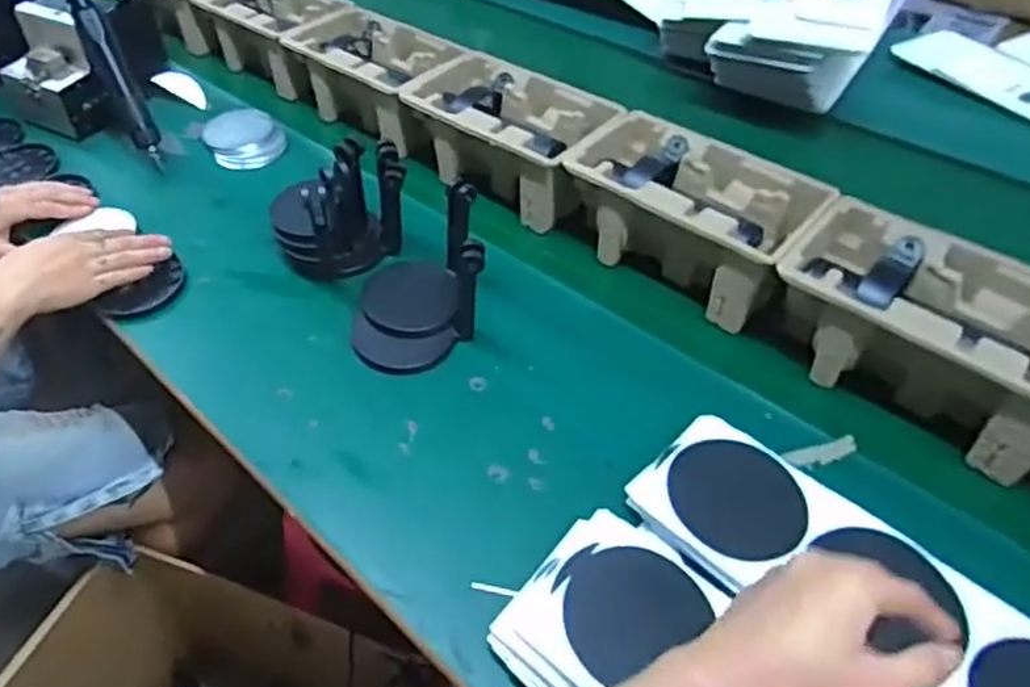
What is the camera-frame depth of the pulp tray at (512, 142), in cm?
88.3
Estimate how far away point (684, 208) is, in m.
0.707
